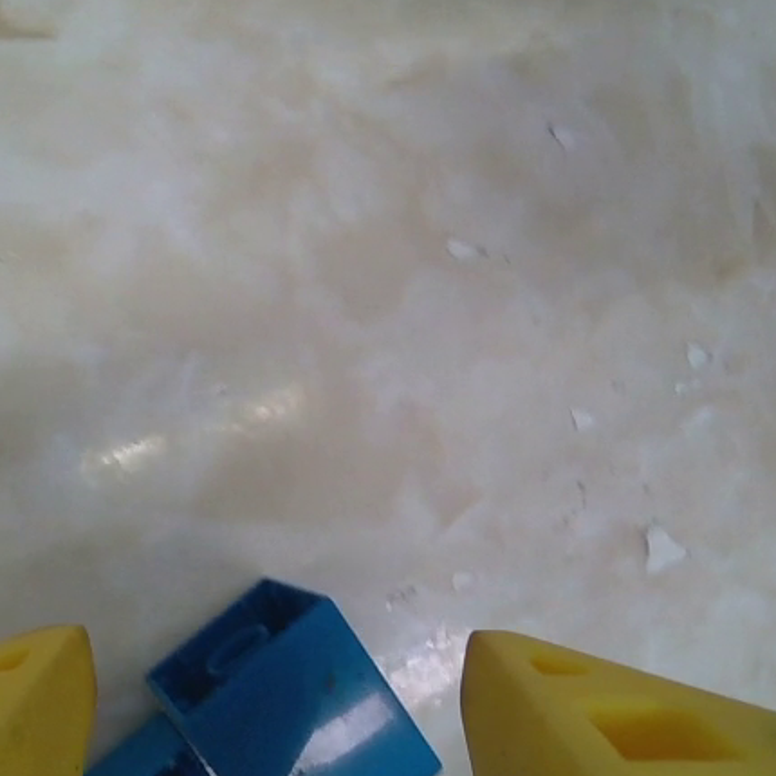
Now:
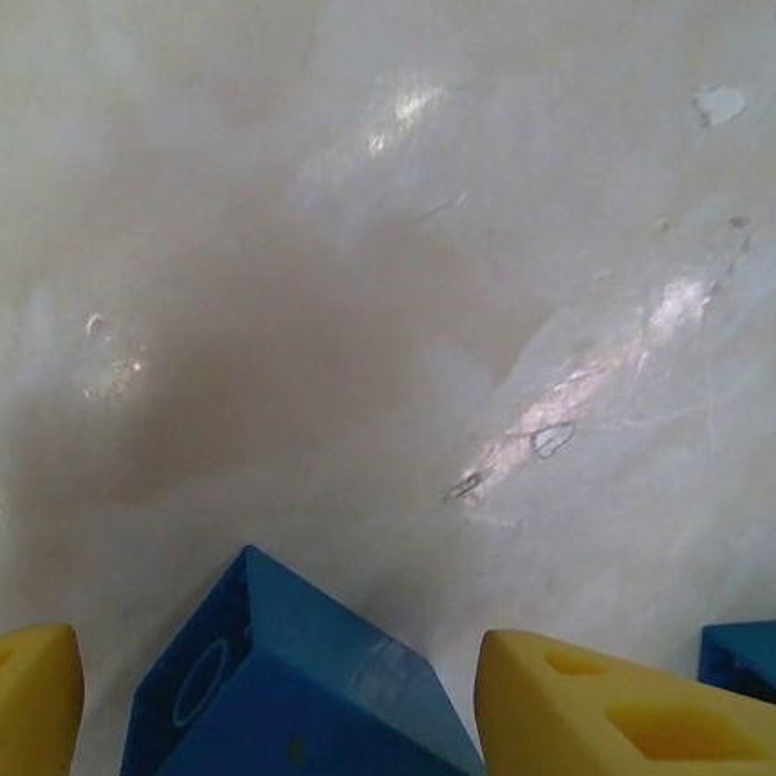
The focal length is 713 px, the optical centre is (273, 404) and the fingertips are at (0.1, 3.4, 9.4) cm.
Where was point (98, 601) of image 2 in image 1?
[138, 590]
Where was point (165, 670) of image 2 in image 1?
[190, 647]
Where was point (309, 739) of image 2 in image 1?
[338, 674]
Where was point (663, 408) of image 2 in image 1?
[527, 586]
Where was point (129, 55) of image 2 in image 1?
[302, 251]
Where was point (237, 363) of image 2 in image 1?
[295, 452]
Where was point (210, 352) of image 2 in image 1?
[282, 439]
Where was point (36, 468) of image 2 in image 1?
[140, 470]
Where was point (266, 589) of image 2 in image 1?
[291, 598]
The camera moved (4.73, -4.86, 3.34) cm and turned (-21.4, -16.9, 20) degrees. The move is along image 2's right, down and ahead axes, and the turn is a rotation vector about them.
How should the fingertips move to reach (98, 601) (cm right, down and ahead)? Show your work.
Match in image 1: (138, 590)
Lens distortion: small
Corrected for the turn = (138, 590) rotated by (21.4, 16.9, -20) degrees = (373, 320)
Shift in y = 320 − 601 = -281 px
Pixels from centre = 320 − 404 = -84 px
Depth = (focal length × move down − pixels from centre × move ahead) ÷ shift = (713 × (-4.86) − (-84) × 3.34) ÷ (-281) = (-3465.18 − (-280.56)) ÷ (-281) = -3184.62 ÷ (-281) = 11.3 cm
Right of the camera = (x − centre x) × depth ÷ focal length = (98 − 273) × 11.3 ÷ 713 = -2.8 cm
Down from the camera = (y − centre y) × depth ÷ focal length = (601 − 404) × 11.3 ÷ 713 = 3.1 cm
Offset = (right, down, depth) − fingertips = (-2.8, 3.1, 11.3) − (0.1, 3.4, 9.4) = (-2.9, -0.3, 1.9) cm
If I closed now, would that point be between the fingertips? no
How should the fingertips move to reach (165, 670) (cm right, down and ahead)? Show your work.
Match in image 1: (190, 647)
Lens distortion: small
Corrected for the turn = (190, 647) rotated by (21.4, 16.9, -20) degrees = (439, 354)
Shift in y = 354 − 670 = -316 px
Pixels from centre = 354 − 404 = -50 px
Depth = (focal length × move down − pixels from centre × move ahead) ÷ shift = (713 × (-4.86) − (-50) × 3.34) ÷ (-316) = (-3465.18 − (-167)) ÷ (-316) = -3298.18 ÷ (-316) = 10.4 cm
Right of the camera = (x − centre x) × depth ÷ focal length = (165 − 273) × 10.4 ÷ 713 = -1.6 cm
Down from the camera = (y − centre y) × depth ÷ focal length = (670 − 404) × 10.4 ÷ 713 = 3.9 cm
Offset = (right, down, depth) − fingertips = (-1.6, 3.9, 10.4) − (0.1, 3.4, 9.4) = (-1.7, 0.5, 1.0) cm
If I closed now, would that point be between the fingertips? maybe
